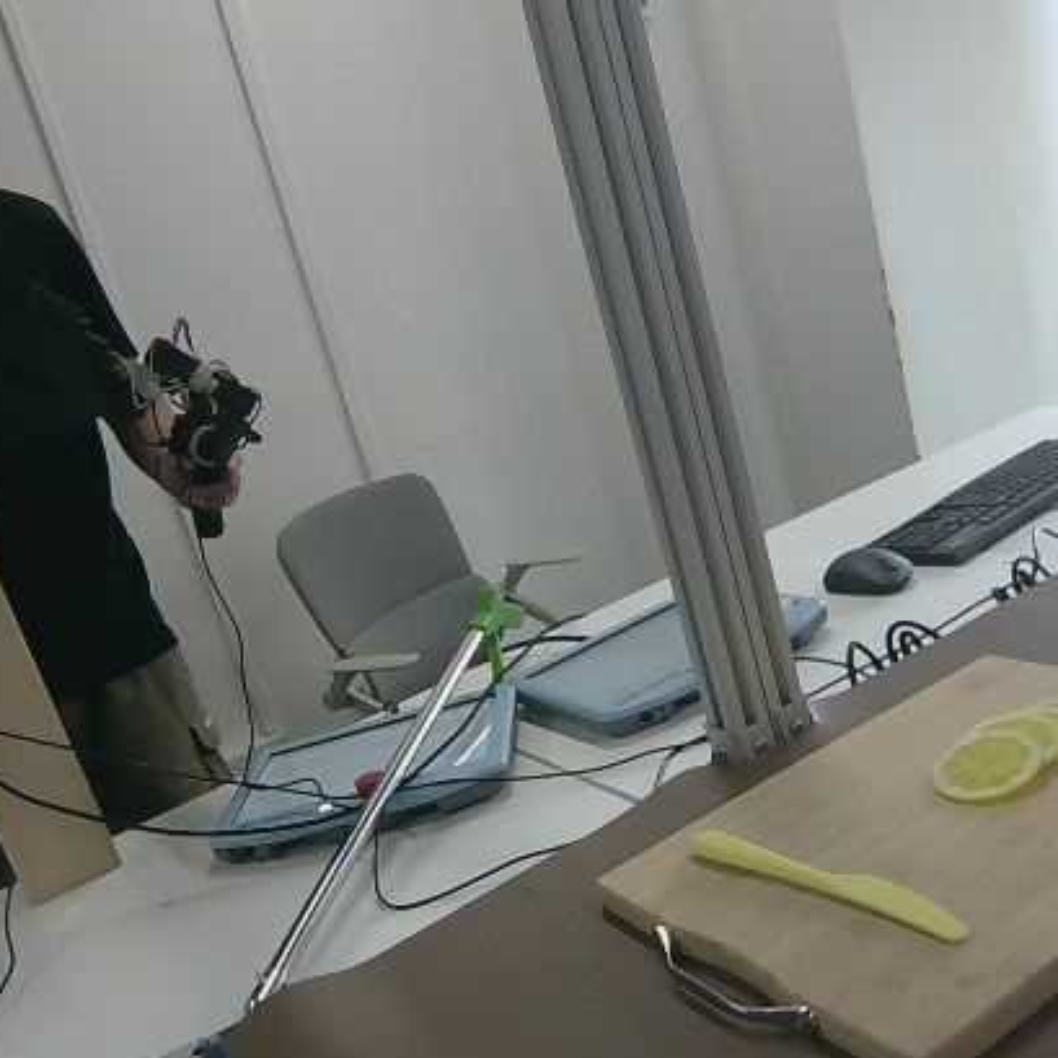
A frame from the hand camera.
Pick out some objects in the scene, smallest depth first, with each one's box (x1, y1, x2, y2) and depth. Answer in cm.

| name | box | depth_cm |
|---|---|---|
| yellow plastic knife | [693, 830, 967, 944] | 57.3 |
| lemon slice | [931, 727, 1042, 802] | 65.0 |
| blue plastic tray | [212, 686, 517, 861] | 118.0 |
| blue plastic tray | [512, 595, 828, 735] | 122.5 |
| black computer mouse | [823, 546, 913, 595] | 135.3 |
| gray office chair | [277, 473, 582, 711] | 239.1 |

